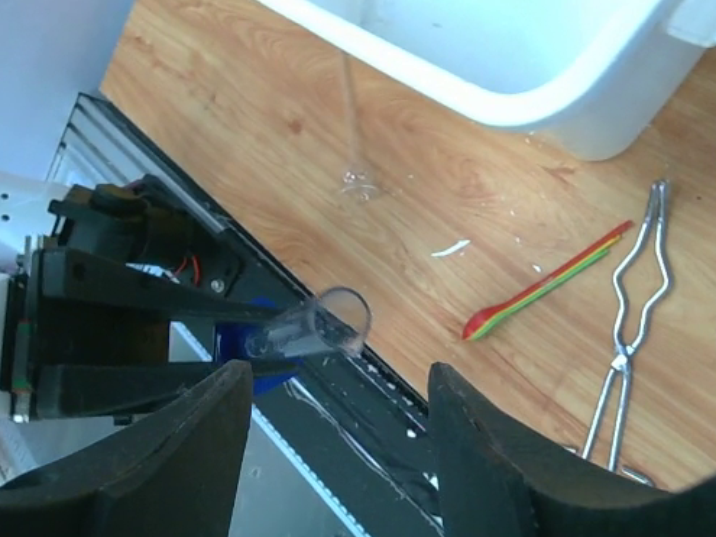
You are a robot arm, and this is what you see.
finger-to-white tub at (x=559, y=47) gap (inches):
14
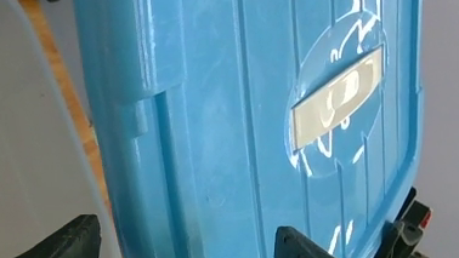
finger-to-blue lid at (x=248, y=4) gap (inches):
3
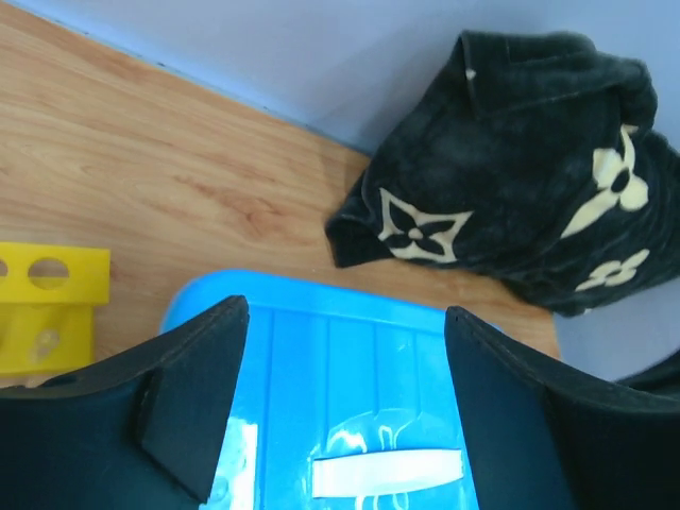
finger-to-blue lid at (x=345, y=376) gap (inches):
5
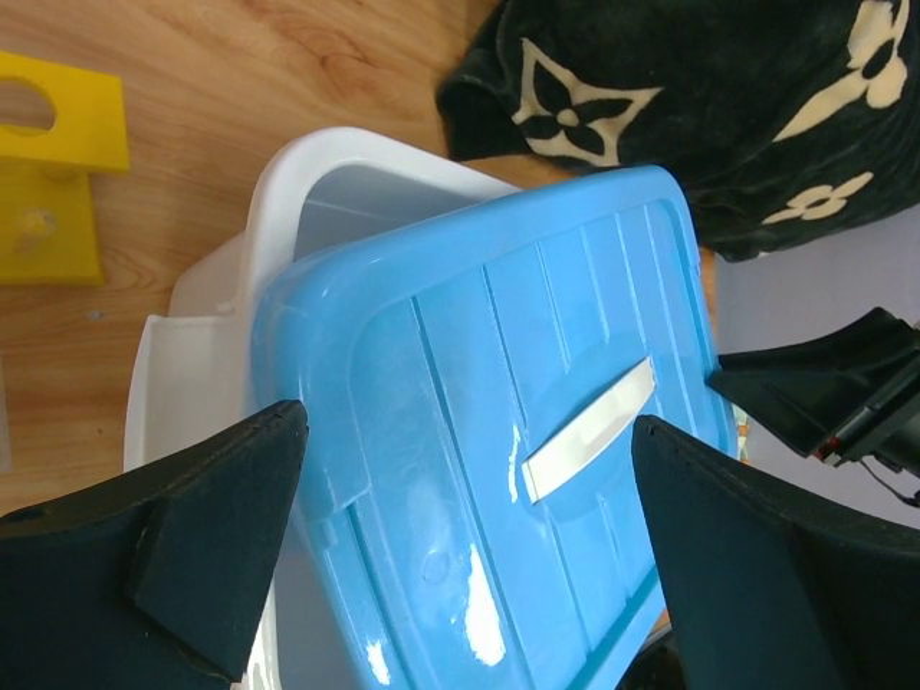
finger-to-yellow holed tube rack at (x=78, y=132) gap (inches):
8
